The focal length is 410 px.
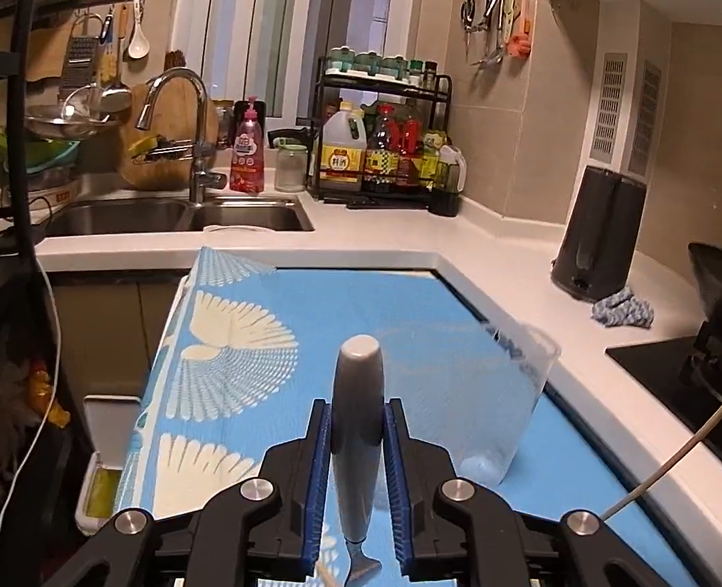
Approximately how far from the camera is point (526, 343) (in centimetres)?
32.3

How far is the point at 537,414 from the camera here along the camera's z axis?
464 mm

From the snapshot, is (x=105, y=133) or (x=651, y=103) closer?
(x=651, y=103)

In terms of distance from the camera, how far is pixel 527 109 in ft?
2.812

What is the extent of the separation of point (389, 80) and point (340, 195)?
0.373m

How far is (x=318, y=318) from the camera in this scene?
0.613m

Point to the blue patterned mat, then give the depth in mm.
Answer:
(238, 341), 526 mm

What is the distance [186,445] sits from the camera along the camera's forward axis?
0.346 m

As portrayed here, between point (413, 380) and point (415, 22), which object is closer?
point (413, 380)

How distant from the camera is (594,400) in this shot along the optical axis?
0.421 meters

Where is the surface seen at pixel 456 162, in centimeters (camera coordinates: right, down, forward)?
(26.1, -35.8, 106.6)

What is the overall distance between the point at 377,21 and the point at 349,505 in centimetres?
145.8

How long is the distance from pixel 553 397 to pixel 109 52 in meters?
1.395

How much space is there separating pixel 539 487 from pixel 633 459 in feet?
0.386

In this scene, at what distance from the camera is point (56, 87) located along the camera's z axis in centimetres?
89.7

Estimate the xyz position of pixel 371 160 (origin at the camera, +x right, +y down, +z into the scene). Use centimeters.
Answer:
(3.1, -37.9, 112.7)

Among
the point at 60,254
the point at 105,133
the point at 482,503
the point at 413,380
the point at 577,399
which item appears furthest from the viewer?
the point at 105,133

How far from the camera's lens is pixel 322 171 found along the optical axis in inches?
43.27

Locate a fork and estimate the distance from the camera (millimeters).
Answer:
(356,394), 104 millimeters

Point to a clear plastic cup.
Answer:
[492, 408]
